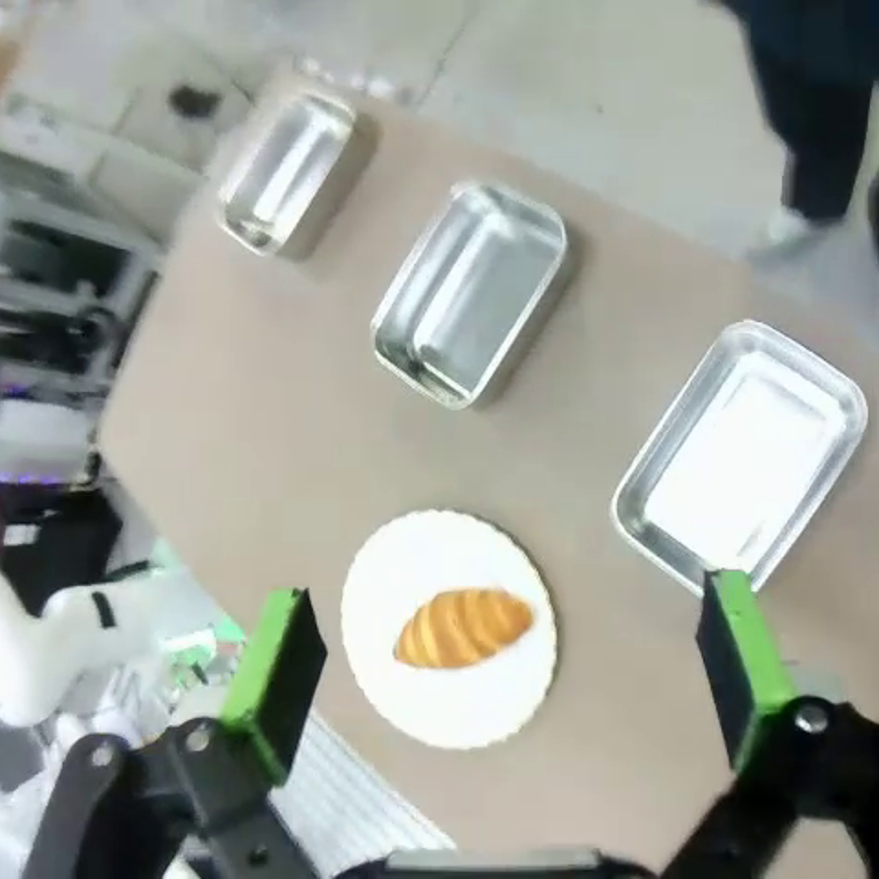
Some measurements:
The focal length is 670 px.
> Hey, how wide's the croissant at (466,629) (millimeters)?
64
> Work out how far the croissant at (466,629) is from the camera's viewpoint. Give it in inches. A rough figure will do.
20
